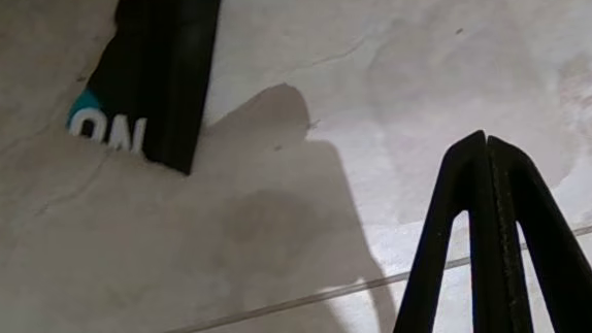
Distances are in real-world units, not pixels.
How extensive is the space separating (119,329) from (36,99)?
0.078m

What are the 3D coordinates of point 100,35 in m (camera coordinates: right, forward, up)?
(-0.061, 0.234, 0.042)

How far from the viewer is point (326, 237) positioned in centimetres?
24.2

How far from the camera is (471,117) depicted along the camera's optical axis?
248 millimetres

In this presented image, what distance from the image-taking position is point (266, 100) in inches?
9.46

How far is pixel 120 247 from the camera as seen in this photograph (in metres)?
0.236

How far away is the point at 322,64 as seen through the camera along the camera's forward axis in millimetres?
242

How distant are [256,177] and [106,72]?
58 mm

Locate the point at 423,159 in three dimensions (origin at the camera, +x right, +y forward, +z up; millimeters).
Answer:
(47, 246, 3)

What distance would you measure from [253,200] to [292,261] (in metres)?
0.025

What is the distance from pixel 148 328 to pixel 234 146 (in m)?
0.067

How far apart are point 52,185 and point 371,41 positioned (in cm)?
11.6

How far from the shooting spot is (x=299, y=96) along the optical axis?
24.2 centimetres

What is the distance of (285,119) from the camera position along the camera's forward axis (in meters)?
0.241

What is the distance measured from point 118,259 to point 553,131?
0.164 metres

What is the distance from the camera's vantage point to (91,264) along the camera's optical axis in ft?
0.770

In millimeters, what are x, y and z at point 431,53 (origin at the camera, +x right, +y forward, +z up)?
(50, 247, 42)

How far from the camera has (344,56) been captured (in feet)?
0.798
